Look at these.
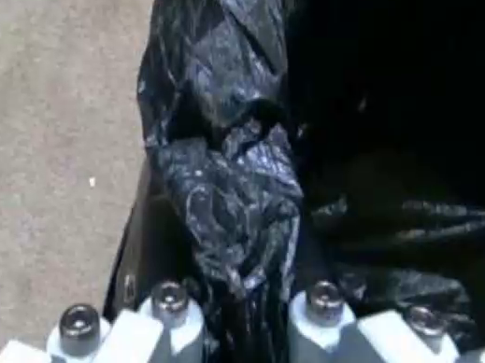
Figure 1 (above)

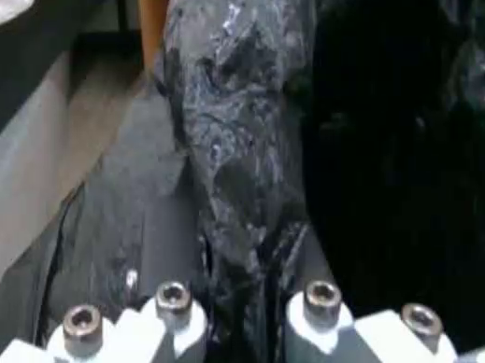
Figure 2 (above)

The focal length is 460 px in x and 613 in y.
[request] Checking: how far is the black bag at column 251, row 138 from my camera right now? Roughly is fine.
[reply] 0.11 metres
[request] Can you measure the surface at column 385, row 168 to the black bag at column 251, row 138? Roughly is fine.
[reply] 0.14 metres
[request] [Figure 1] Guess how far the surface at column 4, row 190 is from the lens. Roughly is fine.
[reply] 0.34 metres
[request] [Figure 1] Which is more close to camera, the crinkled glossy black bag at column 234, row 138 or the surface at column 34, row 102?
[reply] the crinkled glossy black bag at column 234, row 138
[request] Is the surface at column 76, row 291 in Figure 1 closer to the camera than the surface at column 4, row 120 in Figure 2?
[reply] yes
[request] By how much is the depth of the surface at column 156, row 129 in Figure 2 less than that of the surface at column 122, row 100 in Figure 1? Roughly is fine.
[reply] 0.26 metres
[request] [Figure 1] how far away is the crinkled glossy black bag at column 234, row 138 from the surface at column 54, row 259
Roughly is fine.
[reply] 0.27 metres
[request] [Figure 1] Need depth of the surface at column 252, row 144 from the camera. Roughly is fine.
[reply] 0.11 metres
